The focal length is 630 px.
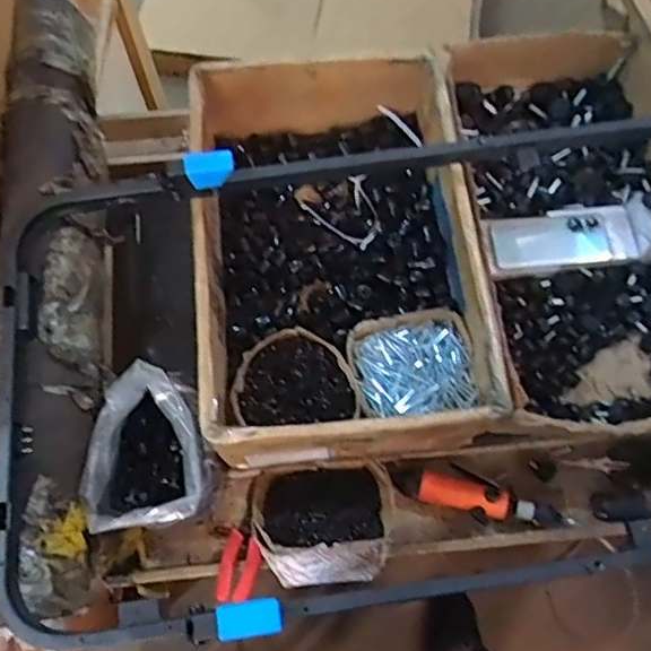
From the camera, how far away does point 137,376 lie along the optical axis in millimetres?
729

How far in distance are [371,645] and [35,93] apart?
1.21 metres

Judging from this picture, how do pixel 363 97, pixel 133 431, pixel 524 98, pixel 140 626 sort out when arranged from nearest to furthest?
1. pixel 140 626
2. pixel 133 431
3. pixel 363 97
4. pixel 524 98

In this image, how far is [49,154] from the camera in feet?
2.67

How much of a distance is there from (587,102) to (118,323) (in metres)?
0.88

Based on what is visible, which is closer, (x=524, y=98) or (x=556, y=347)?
(x=556, y=347)

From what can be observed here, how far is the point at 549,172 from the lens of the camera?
0.99 m

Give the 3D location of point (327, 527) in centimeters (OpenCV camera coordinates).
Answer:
(0.2, 25.6, 80.2)

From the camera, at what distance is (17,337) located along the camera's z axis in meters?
0.68

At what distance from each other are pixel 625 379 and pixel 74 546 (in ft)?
2.43

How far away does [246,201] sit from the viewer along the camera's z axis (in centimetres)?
97.0

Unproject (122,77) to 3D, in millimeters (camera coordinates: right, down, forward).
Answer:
(-469, -574, 1450)

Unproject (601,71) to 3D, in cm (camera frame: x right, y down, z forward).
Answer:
(45.7, -42.0, 105.4)

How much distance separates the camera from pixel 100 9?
1190 mm

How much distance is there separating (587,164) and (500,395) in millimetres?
476

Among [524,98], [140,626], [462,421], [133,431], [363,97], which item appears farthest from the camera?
[524,98]

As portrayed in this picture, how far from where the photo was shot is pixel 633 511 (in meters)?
0.87

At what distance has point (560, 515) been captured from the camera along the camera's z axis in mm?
828

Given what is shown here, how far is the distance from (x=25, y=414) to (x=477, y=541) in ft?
1.87

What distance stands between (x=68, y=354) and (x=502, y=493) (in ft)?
1.88

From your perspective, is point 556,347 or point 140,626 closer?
point 140,626

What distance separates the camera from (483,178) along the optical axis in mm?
1002

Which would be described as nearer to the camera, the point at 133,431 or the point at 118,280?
the point at 133,431
